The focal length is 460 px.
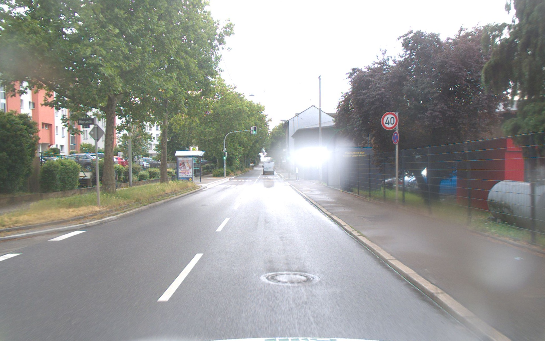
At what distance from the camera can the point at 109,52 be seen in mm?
14632

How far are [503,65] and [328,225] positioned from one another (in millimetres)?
5681

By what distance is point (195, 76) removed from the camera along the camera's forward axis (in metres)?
27.4

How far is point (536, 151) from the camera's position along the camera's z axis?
7.88m

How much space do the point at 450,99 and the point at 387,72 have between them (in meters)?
2.86

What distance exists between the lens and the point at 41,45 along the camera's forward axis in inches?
527

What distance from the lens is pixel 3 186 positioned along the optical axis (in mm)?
21100

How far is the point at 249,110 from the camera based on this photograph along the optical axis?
72.8 m

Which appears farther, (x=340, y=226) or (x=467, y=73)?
(x=467, y=73)

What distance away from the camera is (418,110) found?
16806 millimetres

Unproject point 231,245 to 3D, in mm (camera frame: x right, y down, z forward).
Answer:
(-924, 1487, 9271)

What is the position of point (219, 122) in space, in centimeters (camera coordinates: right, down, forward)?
(-876, -650, 6963)

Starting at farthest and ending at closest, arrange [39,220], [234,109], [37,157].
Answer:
1. [234,109]
2. [37,157]
3. [39,220]

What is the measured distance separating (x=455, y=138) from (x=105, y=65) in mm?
11413

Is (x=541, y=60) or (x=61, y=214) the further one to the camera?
(x=61, y=214)

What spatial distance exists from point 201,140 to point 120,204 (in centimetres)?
4991

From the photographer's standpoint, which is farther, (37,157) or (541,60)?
(37,157)

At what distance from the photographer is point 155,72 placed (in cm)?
2012

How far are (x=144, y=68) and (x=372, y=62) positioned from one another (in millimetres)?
9805

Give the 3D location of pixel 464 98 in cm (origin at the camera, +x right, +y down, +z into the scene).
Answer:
(641, -224, 1566)

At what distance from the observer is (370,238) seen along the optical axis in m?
9.73

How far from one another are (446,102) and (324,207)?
5.70m

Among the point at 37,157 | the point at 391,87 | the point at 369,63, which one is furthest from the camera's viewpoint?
the point at 37,157
